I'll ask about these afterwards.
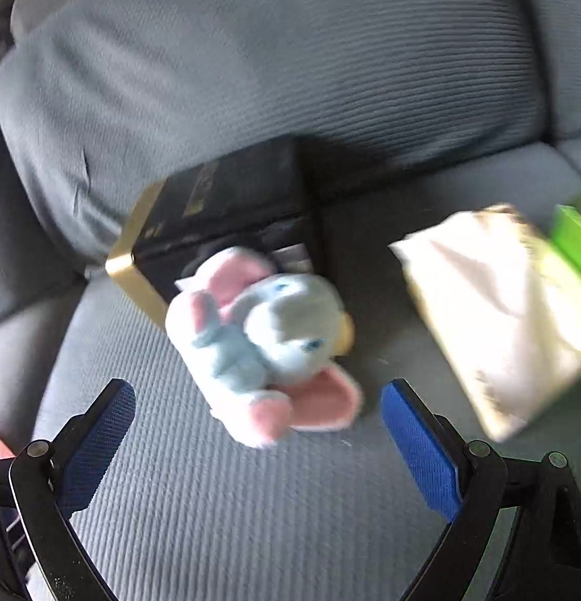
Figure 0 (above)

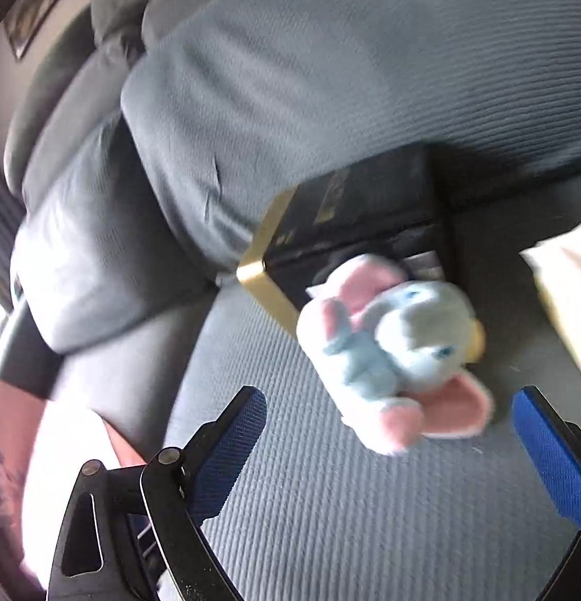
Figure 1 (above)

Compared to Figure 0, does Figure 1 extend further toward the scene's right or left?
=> left
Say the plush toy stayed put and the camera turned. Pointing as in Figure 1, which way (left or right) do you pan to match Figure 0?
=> right
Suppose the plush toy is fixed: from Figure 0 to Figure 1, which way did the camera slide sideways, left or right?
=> left
